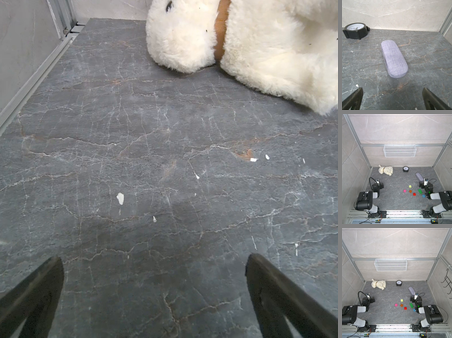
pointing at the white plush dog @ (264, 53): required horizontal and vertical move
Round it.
Right: 5 inches, up: 4 inches
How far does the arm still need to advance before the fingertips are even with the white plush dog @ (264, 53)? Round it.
6 inches
